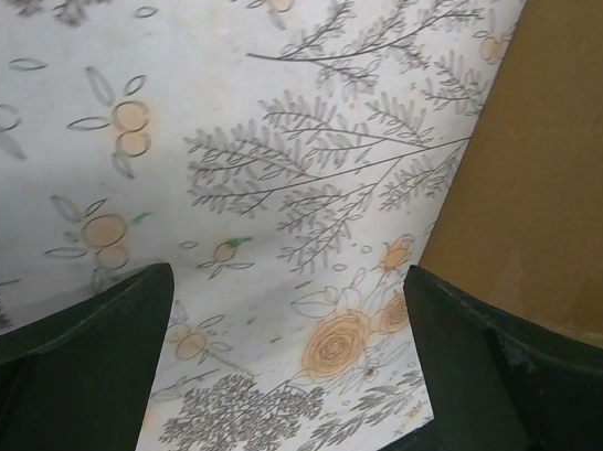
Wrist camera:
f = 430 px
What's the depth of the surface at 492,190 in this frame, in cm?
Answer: I'd say 18.9 centimeters.
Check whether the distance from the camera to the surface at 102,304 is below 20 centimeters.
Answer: yes
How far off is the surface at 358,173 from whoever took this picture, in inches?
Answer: I'd say 7.0 inches.
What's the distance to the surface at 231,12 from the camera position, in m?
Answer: Maybe 0.126 meters.
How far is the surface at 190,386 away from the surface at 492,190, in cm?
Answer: Best guess: 15.3 centimeters.
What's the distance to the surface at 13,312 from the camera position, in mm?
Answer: Approximately 129 millimeters.
